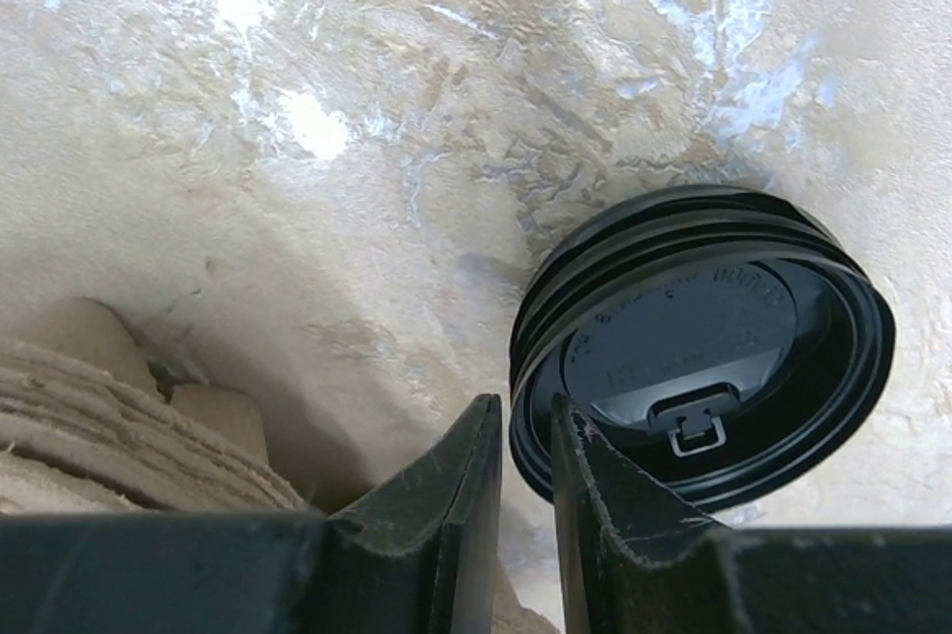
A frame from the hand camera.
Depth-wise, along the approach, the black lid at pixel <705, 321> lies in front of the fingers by 17 millimetres.
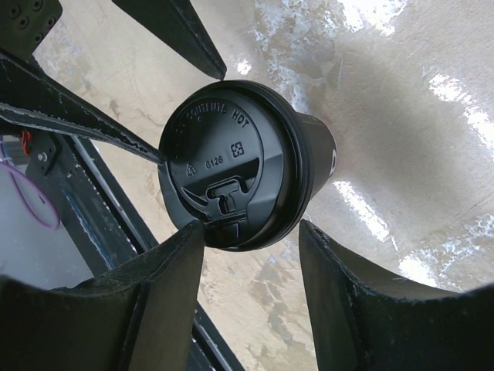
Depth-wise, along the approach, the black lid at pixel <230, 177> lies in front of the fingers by 18 millimetres.
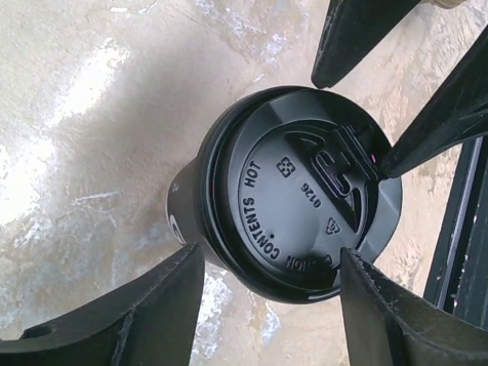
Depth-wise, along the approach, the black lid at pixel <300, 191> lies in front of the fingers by 22 millimetres.
